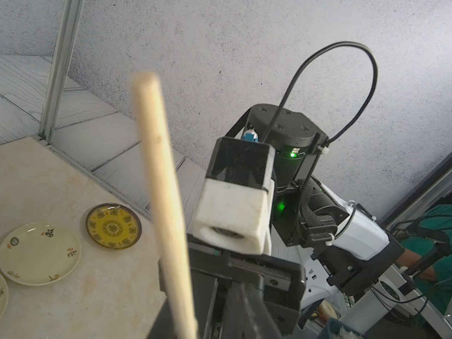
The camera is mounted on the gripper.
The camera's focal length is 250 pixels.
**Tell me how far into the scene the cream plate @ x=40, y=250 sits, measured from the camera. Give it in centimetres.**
53.8 cm

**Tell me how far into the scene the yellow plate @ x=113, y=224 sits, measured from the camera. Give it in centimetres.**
68.0 cm

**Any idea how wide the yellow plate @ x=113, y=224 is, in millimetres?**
149 mm

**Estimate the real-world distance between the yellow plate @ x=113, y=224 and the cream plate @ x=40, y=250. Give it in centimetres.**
17.9 cm

